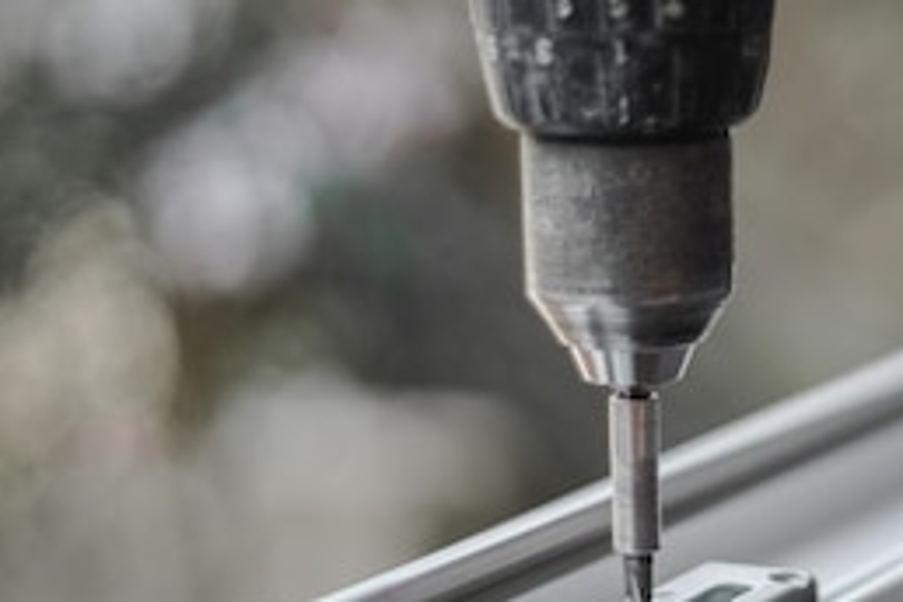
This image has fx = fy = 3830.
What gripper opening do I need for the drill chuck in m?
Around 0.038 m
